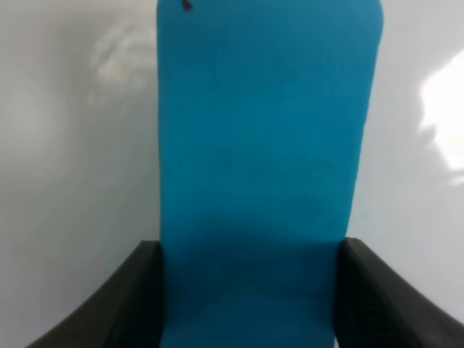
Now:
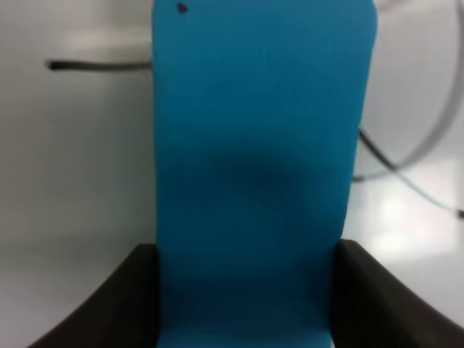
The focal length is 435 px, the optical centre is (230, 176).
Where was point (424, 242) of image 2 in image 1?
out of view
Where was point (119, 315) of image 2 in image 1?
on the gripper
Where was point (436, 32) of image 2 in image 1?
out of view
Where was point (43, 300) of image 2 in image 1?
out of view
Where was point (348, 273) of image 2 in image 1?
on the gripper
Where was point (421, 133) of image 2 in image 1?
out of view
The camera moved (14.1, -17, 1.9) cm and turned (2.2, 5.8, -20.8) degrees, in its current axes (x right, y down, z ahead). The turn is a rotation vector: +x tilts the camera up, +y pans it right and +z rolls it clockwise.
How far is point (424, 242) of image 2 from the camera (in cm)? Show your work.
Match in image 1: out of view, so can't triangulate
Depth: about 14.3 cm
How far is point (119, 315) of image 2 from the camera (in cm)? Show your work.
Match in image 1: it moves with the camera, so can't triangulate
Depth: about 8.4 cm
